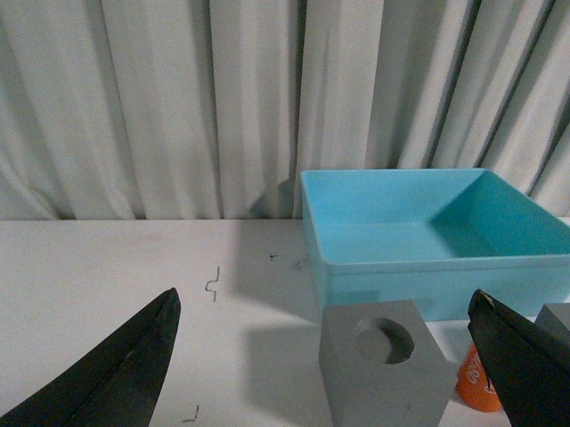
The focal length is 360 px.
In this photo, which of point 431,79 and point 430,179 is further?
point 430,179

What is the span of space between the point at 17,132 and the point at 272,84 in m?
0.396

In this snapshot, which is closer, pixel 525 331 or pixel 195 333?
pixel 525 331

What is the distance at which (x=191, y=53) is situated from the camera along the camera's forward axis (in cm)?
48.3

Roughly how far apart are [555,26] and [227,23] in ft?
1.435

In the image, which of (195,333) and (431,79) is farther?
(431,79)

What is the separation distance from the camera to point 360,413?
285 mm

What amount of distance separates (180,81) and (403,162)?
0.365 m

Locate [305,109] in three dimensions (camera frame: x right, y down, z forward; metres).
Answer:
(0.030, -0.159, 0.518)

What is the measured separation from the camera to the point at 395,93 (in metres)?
0.532

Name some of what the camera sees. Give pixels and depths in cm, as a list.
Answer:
- blue box [427, 233]: 60.0 cm
- round-recess cube [383, 368]: 28.4 cm

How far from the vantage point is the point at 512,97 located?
0.543 m

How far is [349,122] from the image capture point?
0.530 metres

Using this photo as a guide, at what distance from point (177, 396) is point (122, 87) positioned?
0.409 m

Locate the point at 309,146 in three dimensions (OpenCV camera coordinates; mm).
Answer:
(38, -111, 546)

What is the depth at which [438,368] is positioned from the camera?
0.931 feet

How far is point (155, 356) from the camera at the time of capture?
0.085 m

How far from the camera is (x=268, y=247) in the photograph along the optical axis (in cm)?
56.3
